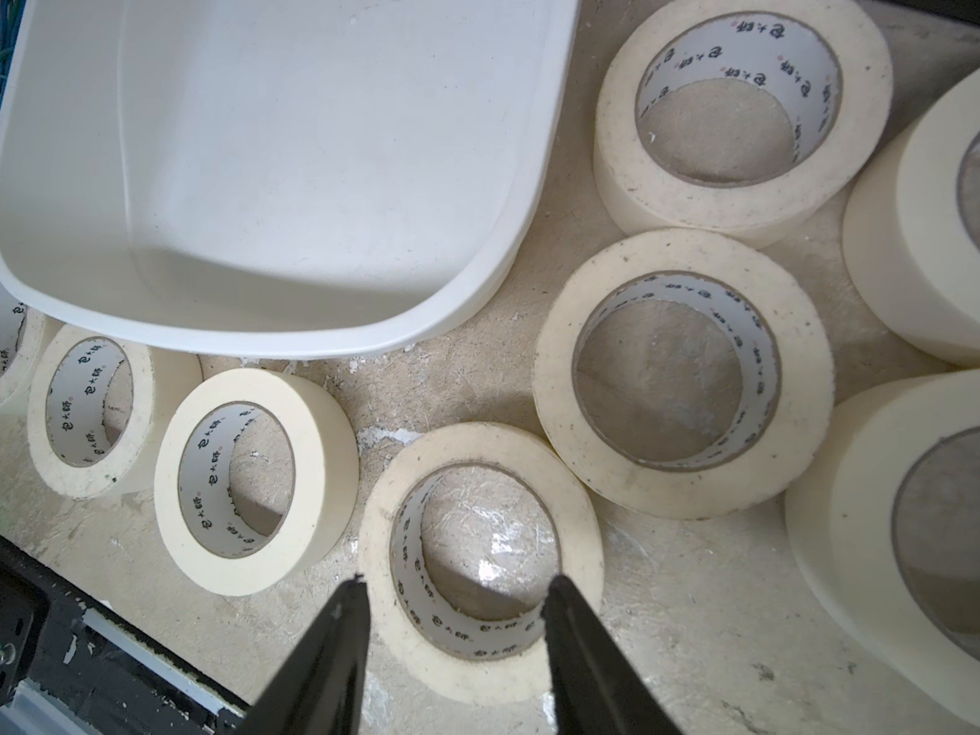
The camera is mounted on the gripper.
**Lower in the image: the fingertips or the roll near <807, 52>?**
the fingertips

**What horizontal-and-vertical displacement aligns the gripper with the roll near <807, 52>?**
0.158 m right; 0.123 m up

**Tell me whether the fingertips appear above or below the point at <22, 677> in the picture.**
above

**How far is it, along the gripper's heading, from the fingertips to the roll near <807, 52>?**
0.162 m

